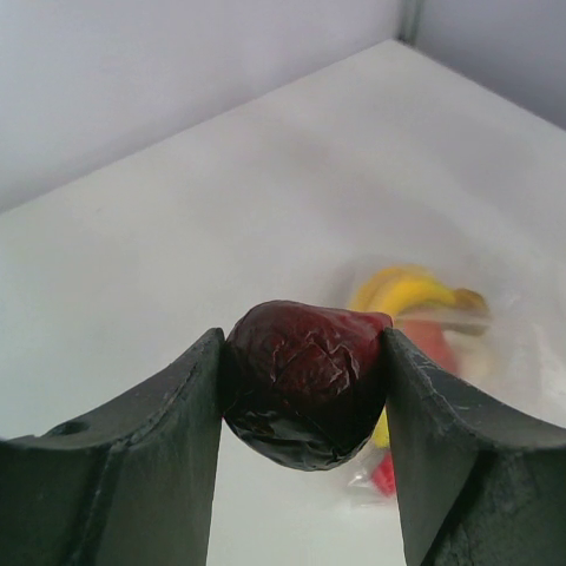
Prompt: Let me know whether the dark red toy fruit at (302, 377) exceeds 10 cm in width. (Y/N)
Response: N

